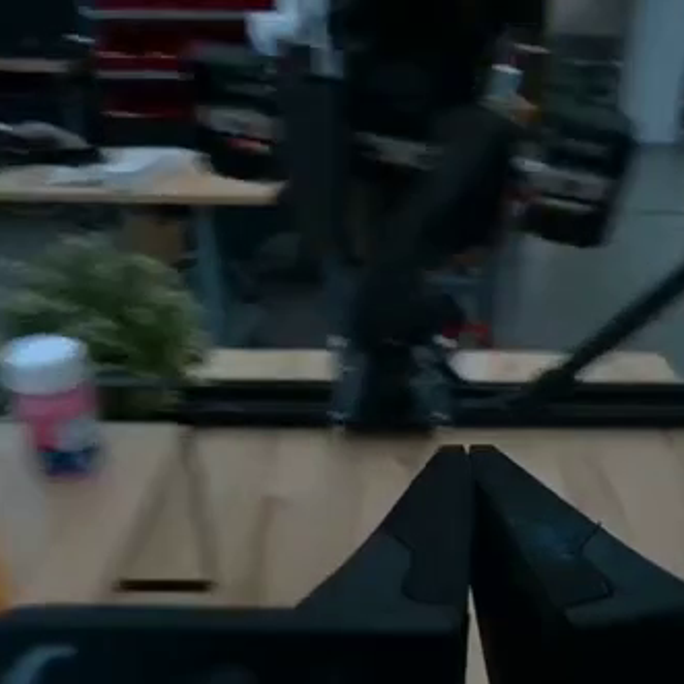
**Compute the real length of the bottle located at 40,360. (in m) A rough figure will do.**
Around 0.08m long.

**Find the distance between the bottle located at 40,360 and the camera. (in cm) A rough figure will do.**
35cm.

